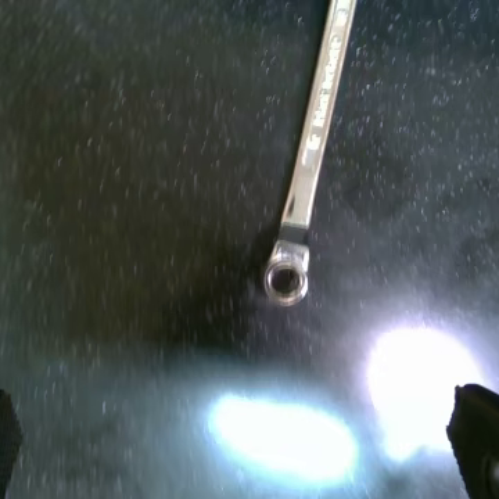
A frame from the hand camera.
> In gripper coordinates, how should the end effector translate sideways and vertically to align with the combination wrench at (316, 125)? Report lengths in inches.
right 1.3 in; up 1.4 in
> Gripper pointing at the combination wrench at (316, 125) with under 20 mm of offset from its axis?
no
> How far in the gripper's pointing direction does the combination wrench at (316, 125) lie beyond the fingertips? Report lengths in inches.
5.3 in
